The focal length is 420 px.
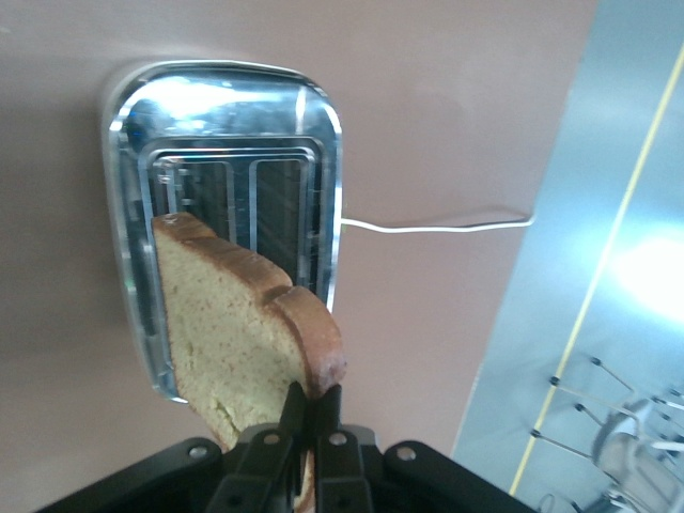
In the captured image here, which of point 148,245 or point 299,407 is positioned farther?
point 148,245

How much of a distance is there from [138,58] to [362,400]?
590mm

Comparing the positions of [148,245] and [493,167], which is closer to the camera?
[148,245]

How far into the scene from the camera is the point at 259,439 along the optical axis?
0.117 m

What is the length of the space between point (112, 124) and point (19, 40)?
7.49 inches

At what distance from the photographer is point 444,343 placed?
76.8 cm

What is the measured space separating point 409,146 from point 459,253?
22.1 cm

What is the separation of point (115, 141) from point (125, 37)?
0.191m

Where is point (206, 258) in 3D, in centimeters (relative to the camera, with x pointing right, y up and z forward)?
(-6.2, 0.0, 18.5)

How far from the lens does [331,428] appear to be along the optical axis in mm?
125

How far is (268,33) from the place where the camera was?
41.6 centimetres

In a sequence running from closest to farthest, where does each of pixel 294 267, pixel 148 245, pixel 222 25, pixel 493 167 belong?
pixel 148 245
pixel 294 267
pixel 222 25
pixel 493 167

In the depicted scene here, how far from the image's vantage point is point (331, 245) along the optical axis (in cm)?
33.4

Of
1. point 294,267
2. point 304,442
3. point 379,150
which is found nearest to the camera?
point 304,442

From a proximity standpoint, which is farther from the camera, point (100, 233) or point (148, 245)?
point (100, 233)

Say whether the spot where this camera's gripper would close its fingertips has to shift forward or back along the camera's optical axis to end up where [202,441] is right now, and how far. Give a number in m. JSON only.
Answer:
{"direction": "back", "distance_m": 0.051}

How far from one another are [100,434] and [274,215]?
0.388 meters

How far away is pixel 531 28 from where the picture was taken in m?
0.583

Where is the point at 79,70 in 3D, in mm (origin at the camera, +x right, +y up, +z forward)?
(-228, 162, 352)

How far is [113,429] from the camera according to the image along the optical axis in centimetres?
50.0

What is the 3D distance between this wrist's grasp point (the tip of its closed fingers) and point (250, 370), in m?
0.034

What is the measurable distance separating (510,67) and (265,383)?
59.8 centimetres

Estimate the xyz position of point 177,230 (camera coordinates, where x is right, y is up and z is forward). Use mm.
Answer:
(-83, 14, 205)

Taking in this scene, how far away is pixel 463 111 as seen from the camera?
580mm

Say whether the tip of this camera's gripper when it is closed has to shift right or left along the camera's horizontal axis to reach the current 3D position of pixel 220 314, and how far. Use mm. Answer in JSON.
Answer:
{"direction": "left", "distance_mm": 45}

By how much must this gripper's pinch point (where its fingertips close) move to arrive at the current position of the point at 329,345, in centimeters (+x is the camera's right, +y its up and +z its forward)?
(0.5, 2.8, -1.2)

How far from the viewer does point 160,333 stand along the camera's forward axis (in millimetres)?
287
